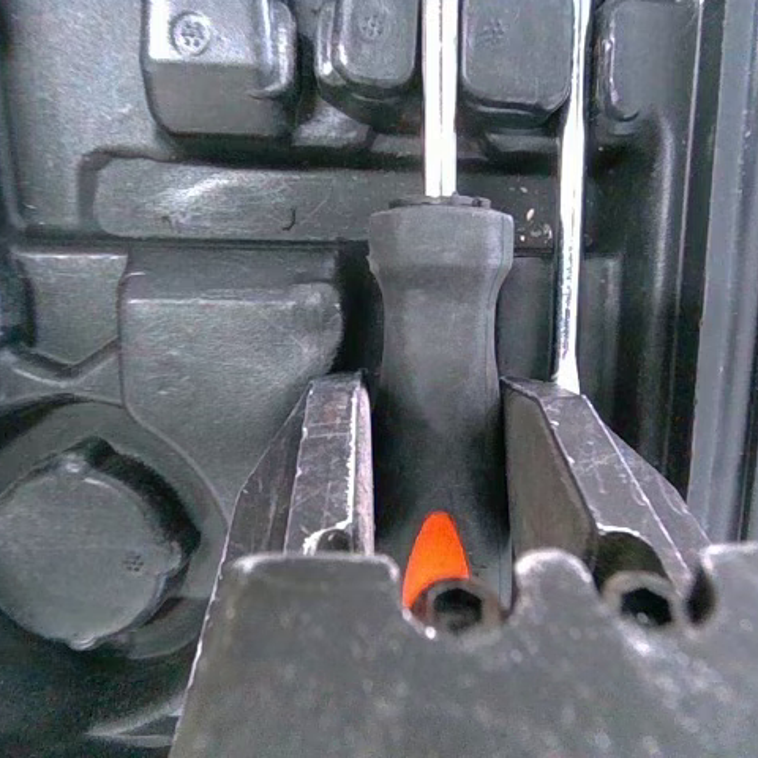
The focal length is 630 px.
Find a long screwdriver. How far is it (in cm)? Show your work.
Position in the image: (439, 259)
Edge pixels: (382, 296), (496, 296)
Size in the image = 496 - 382 = 114 px
Actual size: about 1.6 cm
Distance from the camera = focal length * actual size / size in the image = 630 * 1.6 / 114 = 8.8 cm
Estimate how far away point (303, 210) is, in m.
0.102
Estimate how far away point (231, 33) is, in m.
0.085
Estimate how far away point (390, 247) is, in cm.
8.4
